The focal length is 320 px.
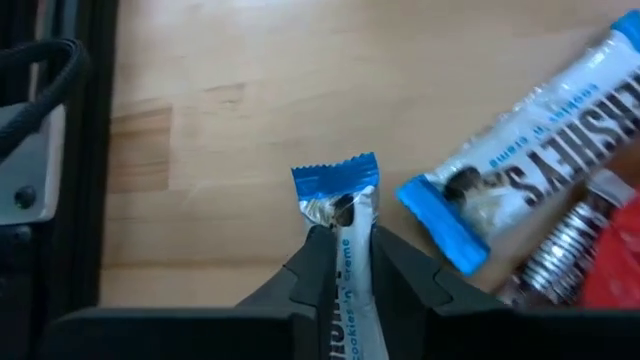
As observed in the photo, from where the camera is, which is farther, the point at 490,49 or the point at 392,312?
the point at 490,49

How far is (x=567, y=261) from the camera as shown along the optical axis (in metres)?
0.088

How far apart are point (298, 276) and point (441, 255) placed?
5.9cm

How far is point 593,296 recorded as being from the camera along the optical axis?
3.36 inches

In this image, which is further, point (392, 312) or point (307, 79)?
point (307, 79)

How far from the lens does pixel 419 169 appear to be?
4.52 inches

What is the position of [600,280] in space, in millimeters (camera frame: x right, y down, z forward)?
(74, 26, 85)

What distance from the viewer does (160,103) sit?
0.145m

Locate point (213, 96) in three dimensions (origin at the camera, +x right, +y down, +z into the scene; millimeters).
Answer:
(-47, -37, 139)

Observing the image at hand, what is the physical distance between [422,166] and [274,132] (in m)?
0.058

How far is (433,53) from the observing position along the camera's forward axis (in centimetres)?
11.9

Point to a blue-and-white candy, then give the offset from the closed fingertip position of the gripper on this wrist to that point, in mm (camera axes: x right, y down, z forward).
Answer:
(342,204), offset (-4, -12, -3)

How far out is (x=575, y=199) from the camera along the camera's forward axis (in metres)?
0.100

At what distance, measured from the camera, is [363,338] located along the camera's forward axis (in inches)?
3.92

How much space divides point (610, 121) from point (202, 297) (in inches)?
5.85

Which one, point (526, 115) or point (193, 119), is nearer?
point (526, 115)

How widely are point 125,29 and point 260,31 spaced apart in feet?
0.235

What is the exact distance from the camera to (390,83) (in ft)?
0.397
